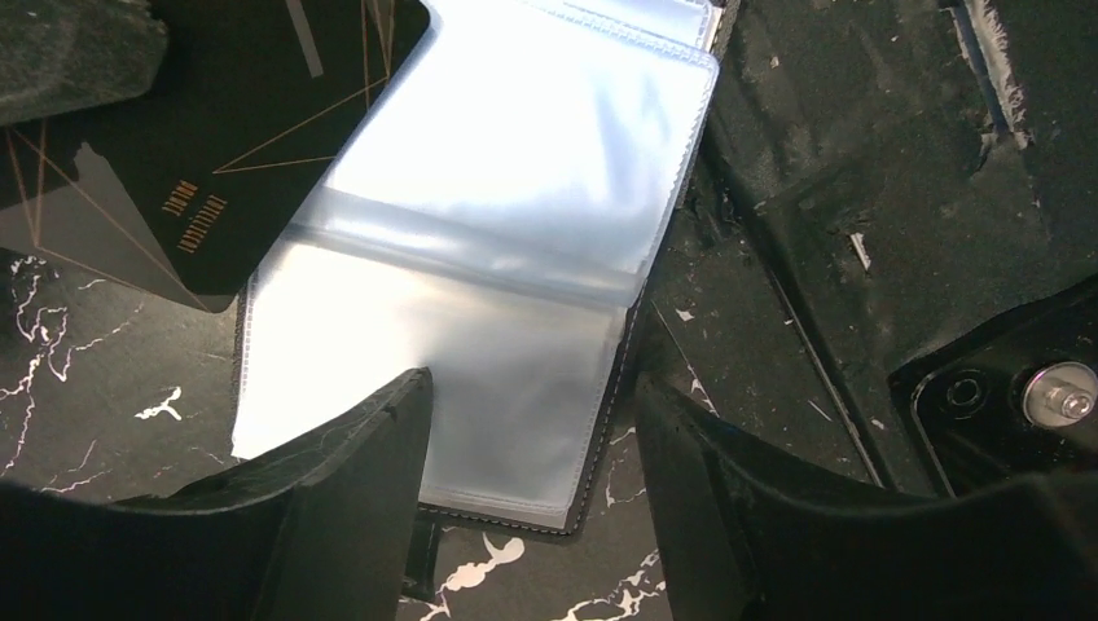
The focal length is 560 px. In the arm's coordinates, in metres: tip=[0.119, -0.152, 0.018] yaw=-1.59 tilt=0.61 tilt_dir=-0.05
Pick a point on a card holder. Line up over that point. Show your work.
Card holder: pixel (459, 259)
Spot straight below the gripper: (529, 376)
Offset right in the image ≈ -0.018 m
Offset up in the image ≈ 0.034 m
Image right, in the arm's axes = (cos(yaw), sin(yaw)) = (cos(-1.59), sin(-1.59)) = (-0.019, -1.000)
Image up, in the arm's axes = (-sin(yaw), cos(yaw)) = (1.000, -0.019)
Move = offset right · image right + offset up · image up = -0.018 · (-0.019, -1.000) + 0.034 · (1.000, -0.019) = (0.034, 0.017) m
New position = tip + move = (0.119, -0.152) + (0.034, 0.017) = (0.153, -0.135) m
Length of the move = √(0.034² + 0.017²) = 0.038 m
Lined up to begin with (within 0.02 m)? 0.038 ≥ 0.02, so no
